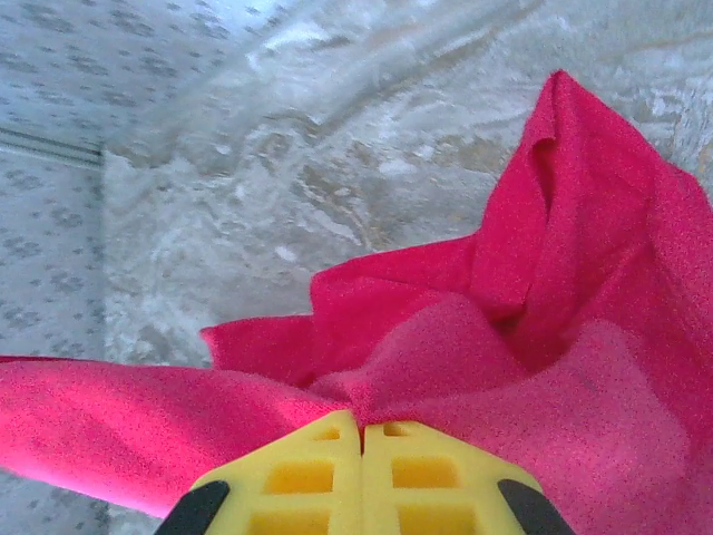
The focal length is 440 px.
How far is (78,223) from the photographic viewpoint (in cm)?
78.0

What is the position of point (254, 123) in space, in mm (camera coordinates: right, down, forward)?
(-122, -171, 513)

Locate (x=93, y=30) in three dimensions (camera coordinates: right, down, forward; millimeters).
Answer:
(-313, -280, 508)

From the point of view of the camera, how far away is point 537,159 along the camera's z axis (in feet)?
0.928

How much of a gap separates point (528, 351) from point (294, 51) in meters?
0.400

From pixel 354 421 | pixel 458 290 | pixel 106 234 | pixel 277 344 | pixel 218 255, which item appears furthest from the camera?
pixel 106 234

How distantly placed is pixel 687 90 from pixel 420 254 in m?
0.201

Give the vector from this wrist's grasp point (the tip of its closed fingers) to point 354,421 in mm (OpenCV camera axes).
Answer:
(-2, -5, -9)

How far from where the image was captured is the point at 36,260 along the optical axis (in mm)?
718

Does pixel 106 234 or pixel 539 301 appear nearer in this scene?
pixel 539 301

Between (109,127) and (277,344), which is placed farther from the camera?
(109,127)

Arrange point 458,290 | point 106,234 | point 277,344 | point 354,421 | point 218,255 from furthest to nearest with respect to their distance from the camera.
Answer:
point 106,234, point 218,255, point 277,344, point 458,290, point 354,421

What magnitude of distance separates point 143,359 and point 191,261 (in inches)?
7.27

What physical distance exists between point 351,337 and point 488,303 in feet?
0.416

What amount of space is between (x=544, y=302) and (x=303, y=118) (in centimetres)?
31.9

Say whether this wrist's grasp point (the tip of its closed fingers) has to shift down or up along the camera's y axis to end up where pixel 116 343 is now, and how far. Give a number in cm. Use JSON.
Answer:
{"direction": "down", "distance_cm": 8.6}

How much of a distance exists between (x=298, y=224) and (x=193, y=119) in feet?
0.850

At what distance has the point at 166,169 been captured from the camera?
626 millimetres

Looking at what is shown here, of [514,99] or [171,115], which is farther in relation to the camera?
[171,115]

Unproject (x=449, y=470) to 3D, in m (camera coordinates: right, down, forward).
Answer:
(0.015, 0.033, 0.070)

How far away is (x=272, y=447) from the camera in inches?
2.94

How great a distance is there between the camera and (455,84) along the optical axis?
1.183 ft

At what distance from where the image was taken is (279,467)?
0.231ft

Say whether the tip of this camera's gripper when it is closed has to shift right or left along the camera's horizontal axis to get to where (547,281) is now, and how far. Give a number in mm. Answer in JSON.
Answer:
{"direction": "right", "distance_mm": 114}

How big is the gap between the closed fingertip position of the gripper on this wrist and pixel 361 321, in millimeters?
267

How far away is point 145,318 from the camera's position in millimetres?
642

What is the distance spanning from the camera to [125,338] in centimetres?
67.6
